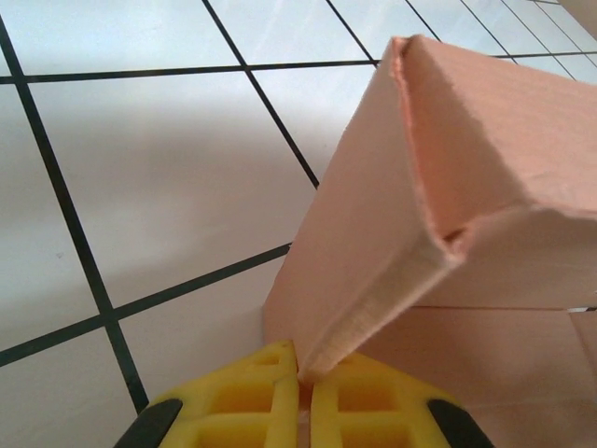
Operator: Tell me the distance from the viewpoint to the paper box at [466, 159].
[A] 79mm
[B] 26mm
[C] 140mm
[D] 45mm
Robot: [D]
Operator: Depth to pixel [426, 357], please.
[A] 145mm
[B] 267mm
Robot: [A]
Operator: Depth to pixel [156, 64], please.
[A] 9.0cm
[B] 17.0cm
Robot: [B]
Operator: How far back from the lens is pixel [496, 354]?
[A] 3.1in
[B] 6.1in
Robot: [B]
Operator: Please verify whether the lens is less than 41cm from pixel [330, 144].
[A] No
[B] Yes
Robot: [B]
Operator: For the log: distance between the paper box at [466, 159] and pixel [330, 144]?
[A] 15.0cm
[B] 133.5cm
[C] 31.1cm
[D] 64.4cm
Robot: [A]
